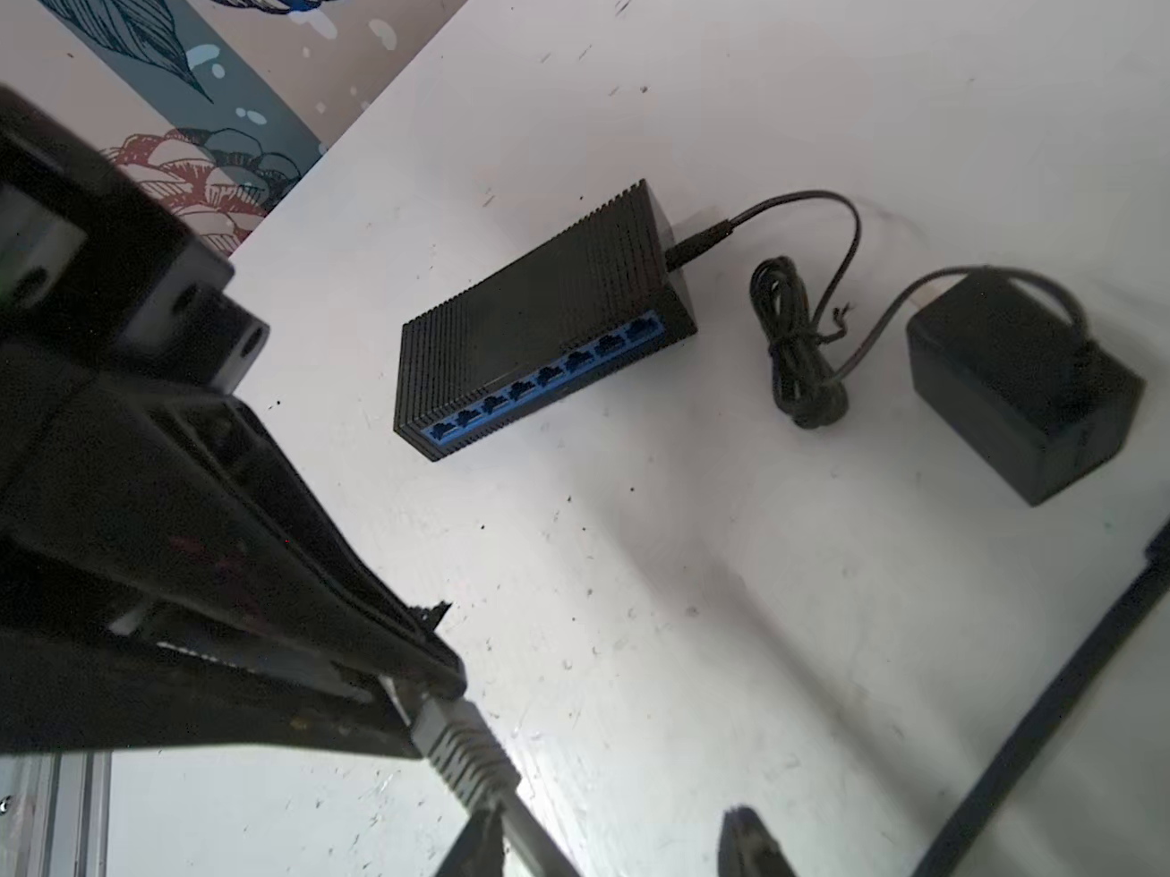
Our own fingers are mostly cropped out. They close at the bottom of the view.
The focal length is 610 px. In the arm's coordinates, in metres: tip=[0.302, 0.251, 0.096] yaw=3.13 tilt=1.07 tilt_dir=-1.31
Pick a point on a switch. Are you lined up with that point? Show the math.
Switch: pixel (547, 326)
Where the gripper would land, going straight down: (748, 851)
Gap right in the picture ~ -0.056 m
Gap up in the picture ~ 0.180 m
Picture right, in the arm's axes = (cos(yaw), sin(yaw)) = (cos(3.13), sin(3.13)) = (-1.000, 0.012)
Picture up, in the arm's axes = (-sin(yaw), cos(yaw)) = (-0.012, -1.000)
Move = gap right * picture right + gap up * picture up = -0.056 * (-1.000, 0.012) + 0.180 * (-0.012, -1.000) = (0.054, -0.181) m
Target = tip + move = (0.302, 0.251) + (0.054, -0.181) = (0.356, 0.070) m
Length of the move = sqrt(0.054**2 + (-0.181)**2) = 0.189 m
Lined up (within 0.02 m)? 0.189 >= 0.02, so no
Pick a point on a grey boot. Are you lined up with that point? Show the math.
Grey boot: pixel (466, 745)
Where the gripper would land, going straight down: (748, 851)
Gap right in the picture ~ -0.030 m
Gap up in the picture ~ 0.015 m
Picture right, in the arm's axes = (cos(yaw), sin(yaw)) = (cos(3.13), sin(3.13)) = (-1.000, 0.012)
Picture up, in the arm's axes = (-sin(yaw), cos(yaw)) = (-0.012, -1.000)
Move = gap right * picture right + gap up * picture up = -0.030 * (-1.000, 0.012) + 0.015 * (-0.012, -1.000) = (0.030, -0.015) m
Target = tip + move = (0.302, 0.251) + (0.030, -0.015) = (0.332, 0.236) m
Length of the move = sqrt(0.030**2 + (-0.015)**2) = 0.034 m
Lined up (within 0.02 m)? 0.034 >= 0.02, so no
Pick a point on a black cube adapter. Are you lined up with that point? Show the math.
Black cube adapter: pixel (1020, 392)
Where the gripper would land, going straight down: (748, 851)
Gap right in the picture ~ 0.087 m
Gap up in the picture ~ 0.087 m
Picture right, in the arm's axes = (cos(yaw), sin(yaw)) = (cos(3.13), sin(3.13)) = (-1.000, 0.012)
Picture up, in the arm's axes = (-sin(yaw), cos(yaw)) = (-0.012, -1.000)
Move = gap right * picture right + gap up * picture up = 0.087 * (-1.000, 0.012) + 0.087 * (-0.012, -1.000) = (-0.088, -0.086) m
Target = tip + move = (0.302, 0.251) + (-0.088, -0.086) = (0.214, 0.165) m
Length of the move = sqrt((-0.088)**2 + (-0.086)**2) = 0.123 m
Lined up (within 0.02 m)? 0.123 >= 0.02, so no
